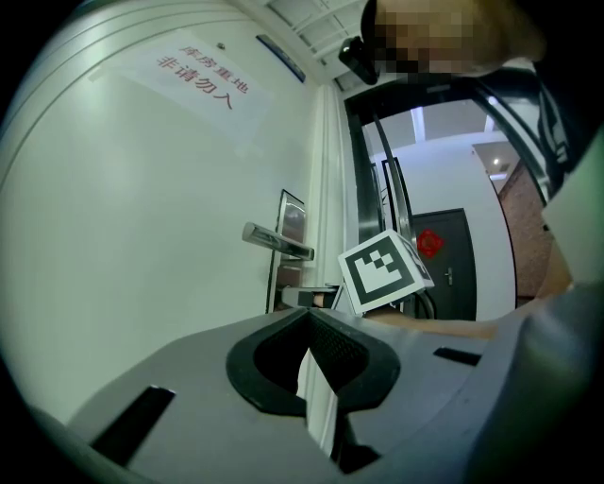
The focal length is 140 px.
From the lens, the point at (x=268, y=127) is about 267 millimeters away.
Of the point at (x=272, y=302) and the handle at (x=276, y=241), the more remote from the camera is the point at (x=272, y=302).
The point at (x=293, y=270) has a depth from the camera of 267 millimeters.
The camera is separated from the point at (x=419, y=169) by 3032 millimeters.
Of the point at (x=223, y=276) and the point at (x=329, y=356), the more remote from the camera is the point at (x=223, y=276).
